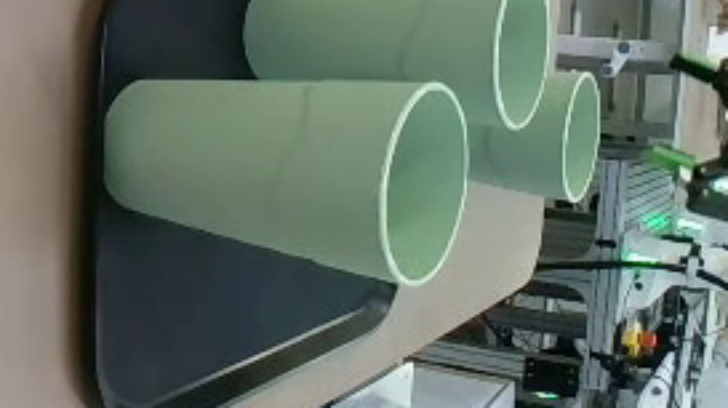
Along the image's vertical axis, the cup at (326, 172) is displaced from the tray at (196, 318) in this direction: up.
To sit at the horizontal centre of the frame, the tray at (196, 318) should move right.
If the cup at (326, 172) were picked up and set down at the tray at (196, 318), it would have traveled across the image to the left.
